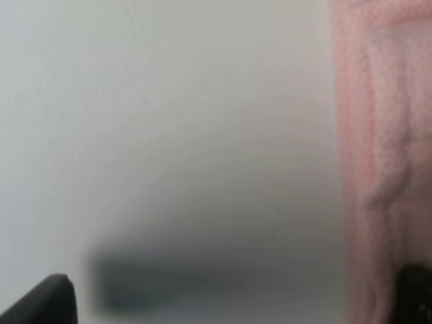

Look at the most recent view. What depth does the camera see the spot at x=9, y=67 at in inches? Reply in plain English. The distance from the camera to the spot at x=9, y=67 comes out to 4.2 inches.
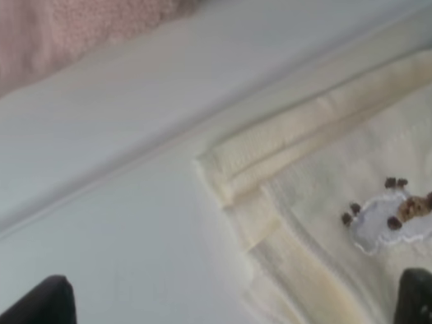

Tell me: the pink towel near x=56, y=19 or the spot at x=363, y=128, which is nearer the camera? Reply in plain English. Of the pink towel near x=56, y=19 and the spot at x=363, y=128, the lower depth value goes to the pink towel near x=56, y=19.
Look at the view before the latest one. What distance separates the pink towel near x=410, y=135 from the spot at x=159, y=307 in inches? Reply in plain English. As the crow flies, the pink towel near x=410, y=135 to the spot at x=159, y=307 is 2.8 inches.
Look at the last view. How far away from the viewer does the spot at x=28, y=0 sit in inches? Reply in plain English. The range from the camera to the spot at x=28, y=0 is 6.9 inches.
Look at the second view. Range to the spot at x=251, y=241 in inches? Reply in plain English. In camera coordinates, the spot at x=251, y=241 has a depth of 9.8 inches.
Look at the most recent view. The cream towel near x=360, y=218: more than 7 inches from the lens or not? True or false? True
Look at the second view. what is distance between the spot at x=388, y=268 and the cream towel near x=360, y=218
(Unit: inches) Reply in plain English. In the real scene, the spot at x=388, y=268 and the cream towel near x=360, y=218 are separated by 1.2 inches, point to point.
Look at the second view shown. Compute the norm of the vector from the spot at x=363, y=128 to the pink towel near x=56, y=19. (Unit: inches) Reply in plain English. The vector from the spot at x=363, y=128 to the pink towel near x=56, y=19 has a length of 5.8 inches.
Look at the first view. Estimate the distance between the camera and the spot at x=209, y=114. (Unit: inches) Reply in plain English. The distance between the lens and the spot at x=209, y=114 is 4.1 inches.
